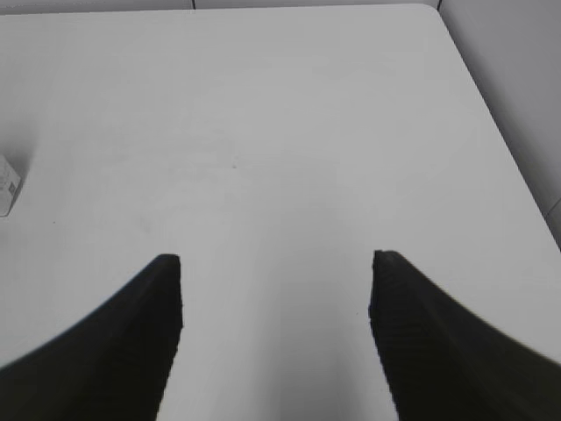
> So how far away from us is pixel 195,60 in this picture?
Approximately 59.9 centimeters.
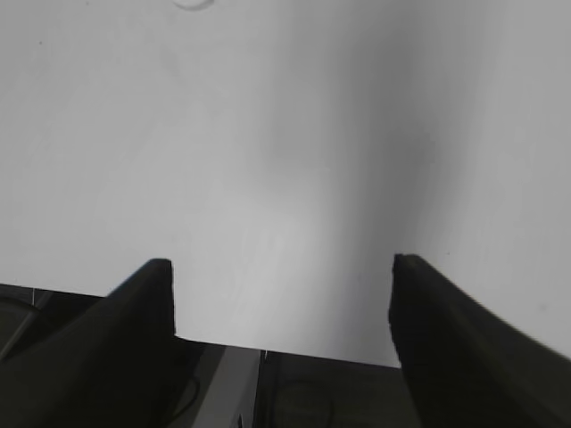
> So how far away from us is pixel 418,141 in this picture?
Approximately 29.6 centimeters.
